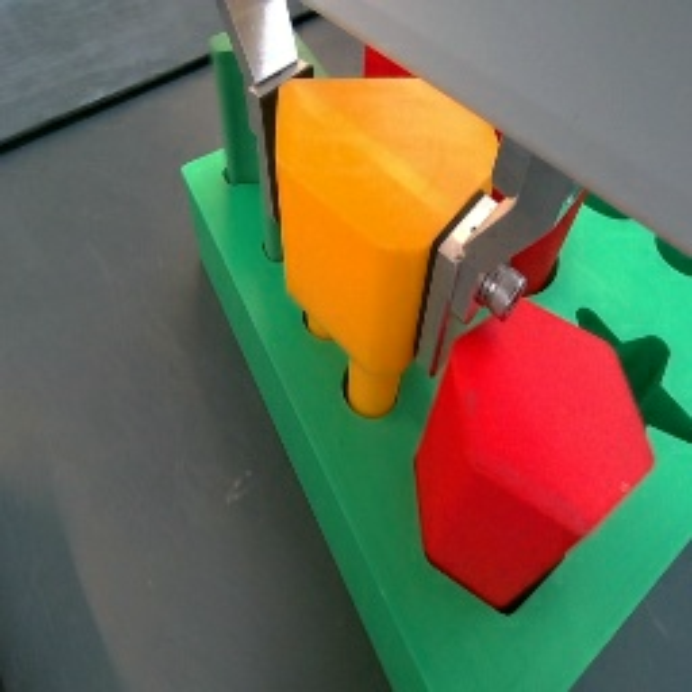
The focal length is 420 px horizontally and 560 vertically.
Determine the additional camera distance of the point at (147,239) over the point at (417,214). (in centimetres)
15.7 cm
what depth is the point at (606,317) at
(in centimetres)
18.4 cm
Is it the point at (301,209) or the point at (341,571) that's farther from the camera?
the point at (341,571)
